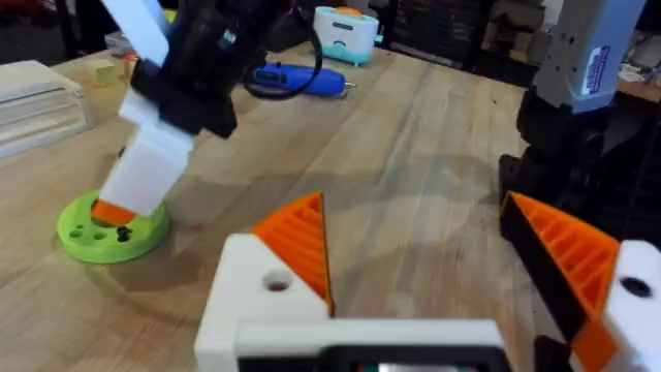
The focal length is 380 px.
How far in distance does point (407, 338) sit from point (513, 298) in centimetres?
32.7

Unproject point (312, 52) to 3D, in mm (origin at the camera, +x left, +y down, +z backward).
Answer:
(34, -307, -838)

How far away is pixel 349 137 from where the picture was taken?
1.842ft

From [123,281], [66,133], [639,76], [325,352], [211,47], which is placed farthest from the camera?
[639,76]

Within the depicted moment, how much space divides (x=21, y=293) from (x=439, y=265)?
36.1 cm

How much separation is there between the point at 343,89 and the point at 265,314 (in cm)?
58.3

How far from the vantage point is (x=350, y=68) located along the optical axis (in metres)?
0.796

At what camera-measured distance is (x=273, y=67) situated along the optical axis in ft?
2.072

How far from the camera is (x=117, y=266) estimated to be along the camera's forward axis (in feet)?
1.053

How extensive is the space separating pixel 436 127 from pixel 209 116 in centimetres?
48.5

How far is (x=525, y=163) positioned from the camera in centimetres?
47.2

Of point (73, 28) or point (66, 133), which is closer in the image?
point (66, 133)

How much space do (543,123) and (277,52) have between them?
556mm

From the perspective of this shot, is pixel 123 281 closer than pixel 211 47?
No

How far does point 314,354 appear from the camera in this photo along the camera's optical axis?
9.4cm

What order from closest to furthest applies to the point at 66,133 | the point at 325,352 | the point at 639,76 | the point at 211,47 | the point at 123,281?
the point at 325,352 < the point at 211,47 < the point at 123,281 < the point at 66,133 < the point at 639,76

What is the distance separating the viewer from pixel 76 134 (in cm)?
45.9

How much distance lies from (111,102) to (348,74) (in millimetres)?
435

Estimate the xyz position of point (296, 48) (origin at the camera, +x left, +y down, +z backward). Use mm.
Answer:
(69, -319, -847)

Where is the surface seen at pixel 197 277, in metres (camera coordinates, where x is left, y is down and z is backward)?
(0.112, 0.075, -0.325)

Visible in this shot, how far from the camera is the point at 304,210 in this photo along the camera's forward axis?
162mm

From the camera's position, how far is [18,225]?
0.337 metres
